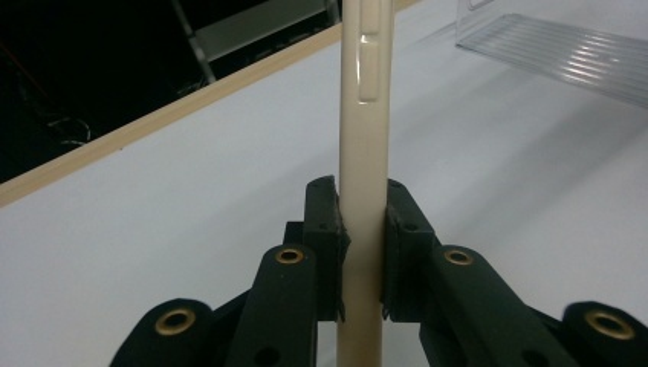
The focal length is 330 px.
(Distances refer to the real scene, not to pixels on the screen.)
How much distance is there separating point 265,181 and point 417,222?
206mm

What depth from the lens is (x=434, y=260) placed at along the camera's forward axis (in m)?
0.072

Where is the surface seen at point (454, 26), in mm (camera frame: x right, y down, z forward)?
(155, -187, 392)

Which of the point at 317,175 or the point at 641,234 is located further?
the point at 317,175

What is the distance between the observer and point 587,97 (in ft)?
0.873

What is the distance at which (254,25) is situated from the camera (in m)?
1.514

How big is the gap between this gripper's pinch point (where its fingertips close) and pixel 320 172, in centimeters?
15.6

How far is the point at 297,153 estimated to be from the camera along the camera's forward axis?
11.37 inches

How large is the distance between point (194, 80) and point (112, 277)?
4.891ft

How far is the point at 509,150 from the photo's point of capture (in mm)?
243

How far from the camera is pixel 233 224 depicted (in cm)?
24.8

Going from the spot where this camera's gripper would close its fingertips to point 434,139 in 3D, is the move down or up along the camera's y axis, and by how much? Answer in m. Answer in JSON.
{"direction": "up", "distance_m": 0.043}

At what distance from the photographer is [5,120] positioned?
106.5cm

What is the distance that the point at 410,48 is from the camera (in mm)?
379

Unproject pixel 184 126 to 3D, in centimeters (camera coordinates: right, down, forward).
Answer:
(-15.1, -6.2, 35.7)

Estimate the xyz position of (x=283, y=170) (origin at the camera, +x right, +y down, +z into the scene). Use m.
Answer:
(-0.034, -0.011, 0.278)

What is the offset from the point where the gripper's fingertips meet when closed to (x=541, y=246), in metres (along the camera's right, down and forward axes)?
(0.116, 0.029, 0.076)

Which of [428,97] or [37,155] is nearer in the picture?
[428,97]

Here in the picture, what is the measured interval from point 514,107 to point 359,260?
0.253 m

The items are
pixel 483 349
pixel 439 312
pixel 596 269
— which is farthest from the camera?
pixel 596 269

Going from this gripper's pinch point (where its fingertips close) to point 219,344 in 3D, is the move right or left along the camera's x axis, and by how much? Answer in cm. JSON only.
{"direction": "left", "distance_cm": 2.9}

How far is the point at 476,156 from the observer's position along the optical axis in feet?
0.808

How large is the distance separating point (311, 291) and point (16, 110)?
147.2cm

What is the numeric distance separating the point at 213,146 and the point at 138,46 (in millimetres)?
1144

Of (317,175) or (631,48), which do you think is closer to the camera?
(317,175)

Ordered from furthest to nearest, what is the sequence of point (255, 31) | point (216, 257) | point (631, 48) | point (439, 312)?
point (255, 31) > point (631, 48) > point (216, 257) > point (439, 312)

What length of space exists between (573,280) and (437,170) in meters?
0.105
